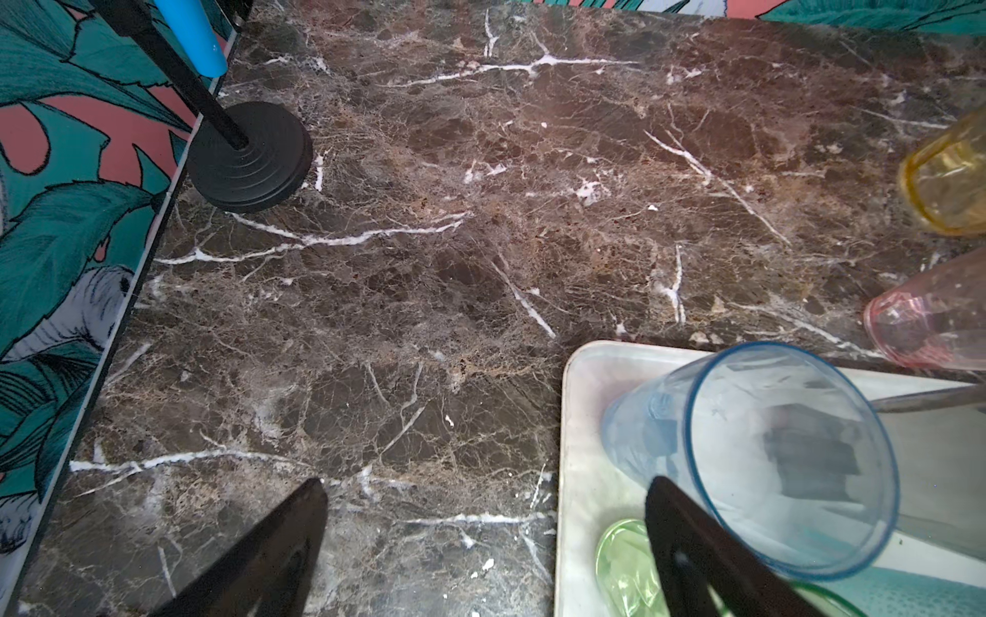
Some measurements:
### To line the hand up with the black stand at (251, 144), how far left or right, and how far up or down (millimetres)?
218 mm left, 62 mm up

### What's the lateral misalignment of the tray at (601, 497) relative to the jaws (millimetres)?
87 mm right

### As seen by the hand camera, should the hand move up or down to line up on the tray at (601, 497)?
Down

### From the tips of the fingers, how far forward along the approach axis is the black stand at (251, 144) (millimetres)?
289 mm

